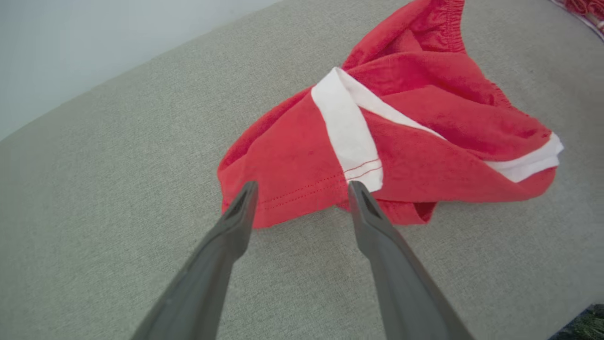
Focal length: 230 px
In terms of distance to the camera, which is greater: pixel 407,227 or the garment at 415,137? Tell me briefly.
Between pixel 407,227 and the garment at 415,137, the one lying at greater depth is pixel 407,227.

In terms of distance to the camera, which is greater: pixel 478,136 or pixel 382,55? Tell me briefly.
Between pixel 478,136 and pixel 382,55, the one lying at greater depth is pixel 382,55.

In terms of distance to the camera, which is greater: pixel 421,56 or pixel 163,16? Tell me briefly.
Between pixel 421,56 and pixel 163,16, the one lying at greater depth is pixel 163,16.

is pixel 386,165 closer than 30 centimetres to the camera
Yep.

Estimate the camera's range to pixel 438,127. Give it in cm. Tell me briefly.
The depth of pixel 438,127 is 15.0 centimetres.

